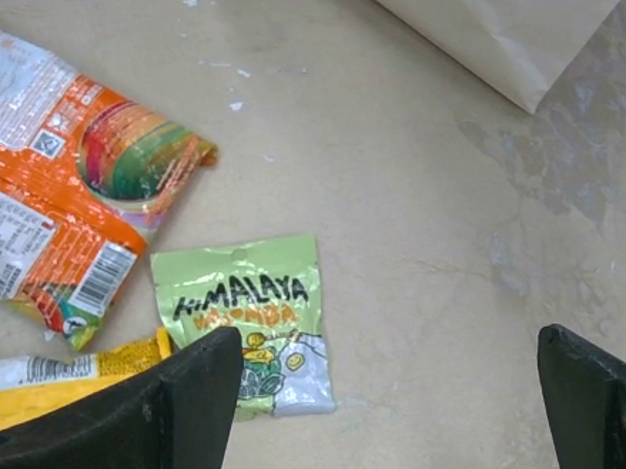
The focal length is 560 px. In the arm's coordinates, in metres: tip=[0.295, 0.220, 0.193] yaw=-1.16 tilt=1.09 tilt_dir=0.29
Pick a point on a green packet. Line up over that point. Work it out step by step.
Green packet: pixel (258, 287)
Going straight down, the gripper lands at: (322, 360)
Gap right in the image ≈ -0.036 m
Gap up in the image ≈ 0.040 m
Image right, in the arm's axes = (cos(yaw), sin(yaw)) = (cos(-1.16), sin(-1.16)) = (0.399, -0.917)
Image up, in the arm's axes = (-sin(yaw), cos(yaw)) = (0.917, 0.399)
Move = gap right × image right + gap up × image up = -0.036 × (0.399, -0.917) + 0.040 × (0.917, 0.399) = (0.022, 0.049) m
New position = tip + move = (0.295, 0.220) + (0.022, 0.049) = (0.317, 0.269) m
Length of the move = √(0.022² + 0.049²) = 0.054 m
Already lined up (within 0.02 m)? 0.054 ≥ 0.02, so no
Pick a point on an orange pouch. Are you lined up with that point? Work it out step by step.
Orange pouch: pixel (56, 176)
Going straight down, the gripper lands at: (322, 360)
Gap right in the image ≈ -0.134 m
Gap up in the image ≈ 0.087 m
Image right, in the arm's axes = (cos(yaw), sin(yaw)) = (cos(-1.16), sin(-1.16)) = (0.399, -0.917)
Image up, in the arm's axes = (-sin(yaw), cos(yaw)) = (0.917, 0.399)
Move = gap right × image right + gap up × image up = -0.134 × (0.399, -0.917) + 0.087 × (0.917, 0.399) = (0.026, 0.158) m
New position = tip + move = (0.295, 0.220) + (0.026, 0.158) = (0.321, 0.378) m
Length of the move = √(0.026² + 0.158²) = 0.160 m
Lined up (within 0.02 m)? 0.160 ≥ 0.02, so no
